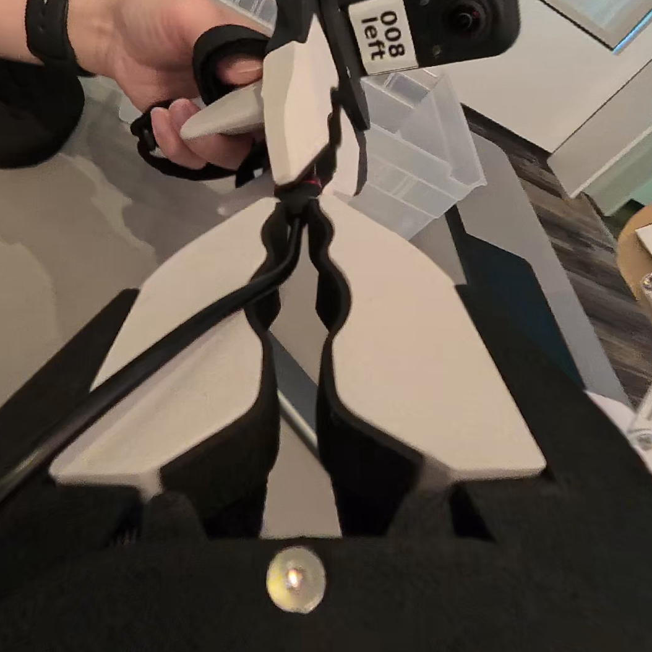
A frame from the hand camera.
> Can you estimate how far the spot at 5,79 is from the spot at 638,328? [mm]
Best guess: 2797 millimetres.
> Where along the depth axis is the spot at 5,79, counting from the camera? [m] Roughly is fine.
Close to 0.29 metres.
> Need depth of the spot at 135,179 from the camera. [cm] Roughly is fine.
Maybe 34 centimetres.
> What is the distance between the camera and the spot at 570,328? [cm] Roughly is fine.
Somewhere near 54 centimetres.
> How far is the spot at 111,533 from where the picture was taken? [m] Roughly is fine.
The spot at 111,533 sits about 0.06 metres away.
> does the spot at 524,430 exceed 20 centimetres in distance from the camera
no
